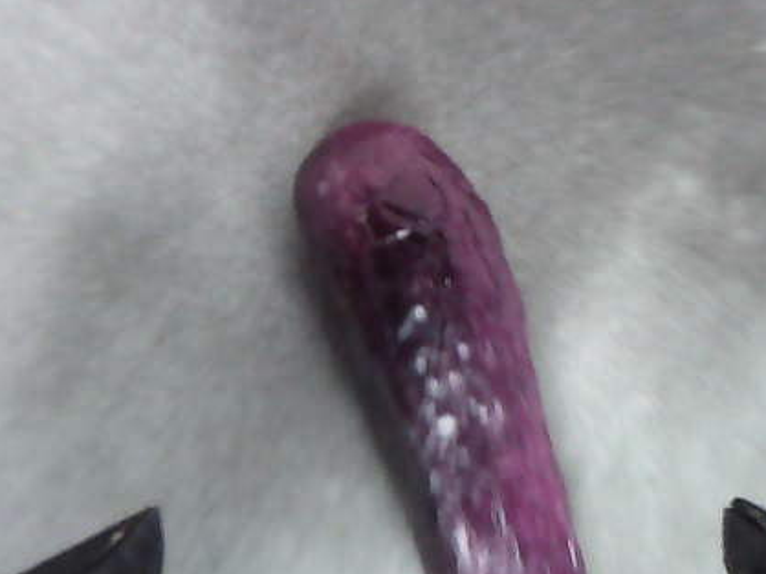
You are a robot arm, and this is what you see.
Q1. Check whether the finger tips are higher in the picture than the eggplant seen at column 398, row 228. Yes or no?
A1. No.

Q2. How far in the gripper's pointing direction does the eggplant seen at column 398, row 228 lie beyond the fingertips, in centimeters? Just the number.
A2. 5.0

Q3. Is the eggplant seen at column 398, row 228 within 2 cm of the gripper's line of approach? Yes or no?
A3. No.

